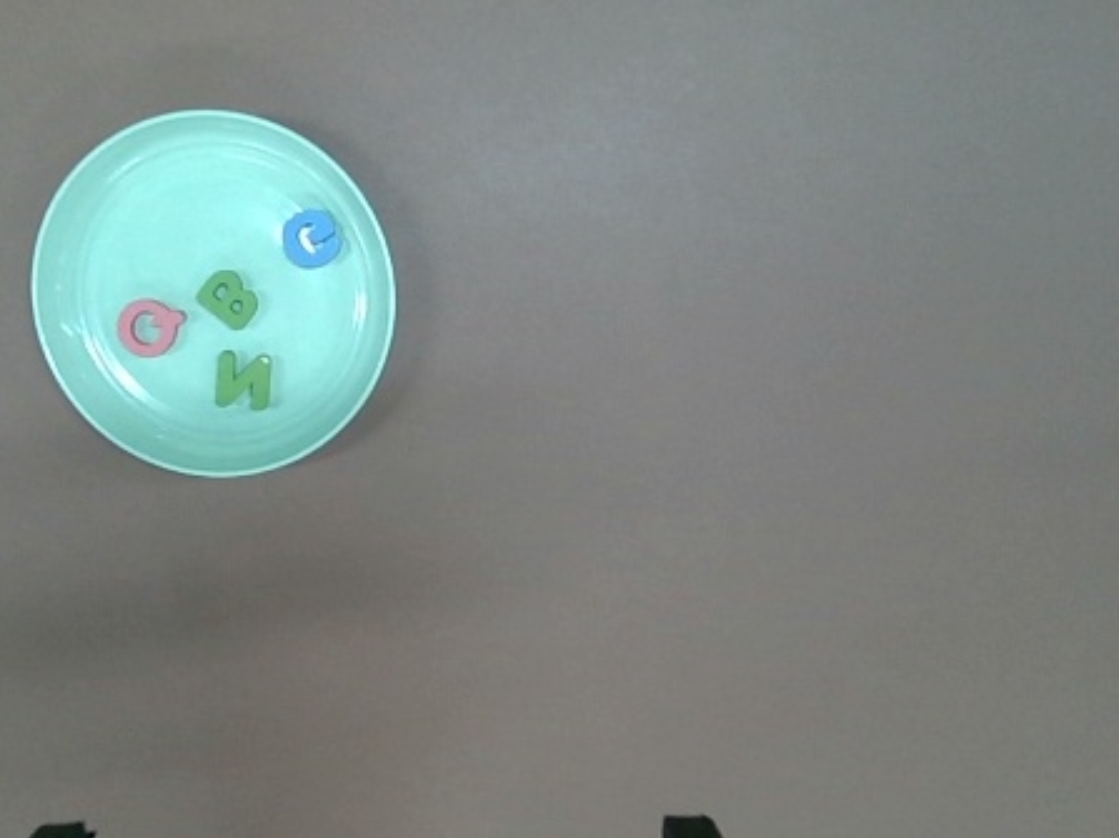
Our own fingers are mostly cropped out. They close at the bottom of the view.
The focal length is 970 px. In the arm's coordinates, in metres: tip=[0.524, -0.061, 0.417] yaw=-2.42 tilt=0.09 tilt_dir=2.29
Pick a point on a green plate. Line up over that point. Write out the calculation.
Green plate: at (216, 286)
Where the gripper would land: (415, 438)
Offset right in the picture ≈ -0.111 m
Offset up in the picture ≈ 0.090 m
Picture right, in the arm's axes = (cos(yaw), sin(yaw)) = (cos(-2.42), sin(-2.42)) = (-0.751, -0.661)
Picture up, in the arm's axes = (-sin(yaw), cos(yaw)) = (0.661, -0.751)
Move = offset right × picture right + offset up × picture up = -0.111 × (-0.751, -0.661) + 0.090 × (0.661, -0.751) = (0.143, 0.006) m
Target = tip + move = (0.524, -0.061) + (0.143, 0.006) = (0.667, -0.055) m
Distance to move = √(0.143² + 0.006²) = 0.143 m
Lined up already (within 0.02 m)? 0.143 ≥ 0.02, so no
